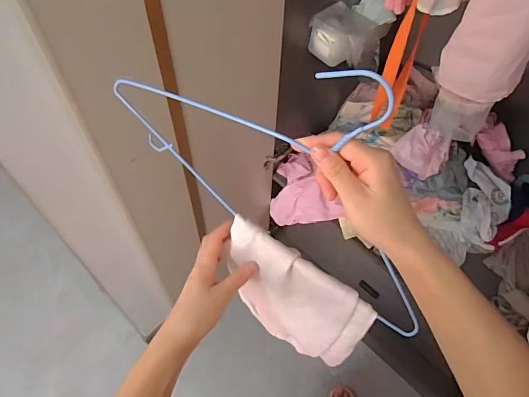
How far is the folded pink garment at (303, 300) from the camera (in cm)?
52.7
